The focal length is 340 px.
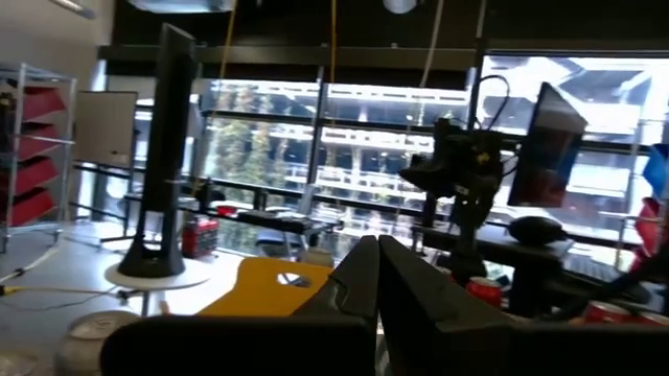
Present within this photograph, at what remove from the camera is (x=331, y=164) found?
358.4cm

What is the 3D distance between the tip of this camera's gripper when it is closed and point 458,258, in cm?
65.8

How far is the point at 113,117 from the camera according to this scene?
10.879ft

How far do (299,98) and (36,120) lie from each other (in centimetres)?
253.3

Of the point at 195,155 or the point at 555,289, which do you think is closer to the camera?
the point at 555,289

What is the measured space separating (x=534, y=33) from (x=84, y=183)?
192.96 inches

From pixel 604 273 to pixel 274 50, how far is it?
3416 millimetres

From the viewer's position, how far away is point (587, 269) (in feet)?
3.44

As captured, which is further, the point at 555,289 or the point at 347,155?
the point at 347,155

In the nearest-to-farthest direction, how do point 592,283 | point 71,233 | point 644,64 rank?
point 592,283 < point 644,64 < point 71,233

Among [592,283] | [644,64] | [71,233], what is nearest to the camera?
[592,283]

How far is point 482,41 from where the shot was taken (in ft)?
9.59

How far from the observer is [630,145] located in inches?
111.80

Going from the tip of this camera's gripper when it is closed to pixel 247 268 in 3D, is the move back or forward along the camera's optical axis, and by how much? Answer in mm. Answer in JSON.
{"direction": "forward", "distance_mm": 462}

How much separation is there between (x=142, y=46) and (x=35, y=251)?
95.88 inches

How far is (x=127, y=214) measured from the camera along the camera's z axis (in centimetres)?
380.0

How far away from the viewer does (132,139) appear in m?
3.35

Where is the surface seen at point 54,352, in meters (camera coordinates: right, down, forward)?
(-0.223, 0.128, 0.265)

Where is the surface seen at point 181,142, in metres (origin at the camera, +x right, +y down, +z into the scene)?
(-0.645, -0.202, 1.390)

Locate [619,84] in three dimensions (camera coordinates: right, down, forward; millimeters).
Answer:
(2377, -906, 2821)

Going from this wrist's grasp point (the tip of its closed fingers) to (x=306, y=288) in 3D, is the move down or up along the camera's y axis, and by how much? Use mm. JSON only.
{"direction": "down", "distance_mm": 146}

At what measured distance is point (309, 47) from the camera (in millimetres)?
3455

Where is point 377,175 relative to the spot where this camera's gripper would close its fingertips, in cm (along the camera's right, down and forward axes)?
(40.0, -17.6, 334.4)

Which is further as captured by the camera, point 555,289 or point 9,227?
point 9,227

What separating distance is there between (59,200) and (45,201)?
0.413ft

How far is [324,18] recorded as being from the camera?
11.133ft

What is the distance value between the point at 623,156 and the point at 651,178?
26.92 inches
